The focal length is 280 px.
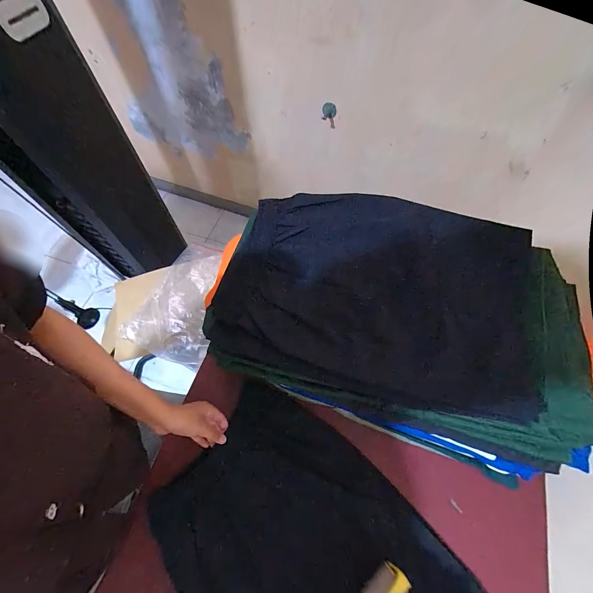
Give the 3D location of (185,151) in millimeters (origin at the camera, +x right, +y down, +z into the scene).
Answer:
(-542, -709, 1370)

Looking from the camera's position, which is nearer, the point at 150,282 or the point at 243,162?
the point at 150,282

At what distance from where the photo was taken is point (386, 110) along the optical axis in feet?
3.287

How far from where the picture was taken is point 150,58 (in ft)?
3.754

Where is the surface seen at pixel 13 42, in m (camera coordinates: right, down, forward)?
(-0.549, -0.492, 0.544)

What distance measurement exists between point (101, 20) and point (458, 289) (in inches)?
65.29

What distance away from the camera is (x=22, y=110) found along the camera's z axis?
60.8 cm

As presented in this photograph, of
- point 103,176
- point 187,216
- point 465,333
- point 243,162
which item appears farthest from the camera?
point 187,216

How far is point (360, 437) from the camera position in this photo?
501 millimetres

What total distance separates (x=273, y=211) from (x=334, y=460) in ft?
1.515

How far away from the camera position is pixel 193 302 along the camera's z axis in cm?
82.9

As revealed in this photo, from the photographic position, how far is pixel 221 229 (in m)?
1.680

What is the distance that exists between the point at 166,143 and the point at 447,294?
1542mm

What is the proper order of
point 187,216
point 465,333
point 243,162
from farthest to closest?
point 187,216 > point 243,162 > point 465,333

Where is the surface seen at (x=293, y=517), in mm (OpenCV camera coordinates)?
(-5, 363, 461)

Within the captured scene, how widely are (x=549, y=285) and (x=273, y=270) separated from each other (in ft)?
1.452

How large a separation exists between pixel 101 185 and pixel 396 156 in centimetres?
115.9

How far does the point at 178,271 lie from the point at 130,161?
0.385 m

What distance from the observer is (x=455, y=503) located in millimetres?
471

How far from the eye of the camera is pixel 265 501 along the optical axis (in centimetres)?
47.2

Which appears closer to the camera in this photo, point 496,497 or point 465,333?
point 465,333

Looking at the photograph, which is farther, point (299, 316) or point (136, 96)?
point (136, 96)

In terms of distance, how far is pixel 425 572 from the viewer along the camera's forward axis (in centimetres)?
41.9
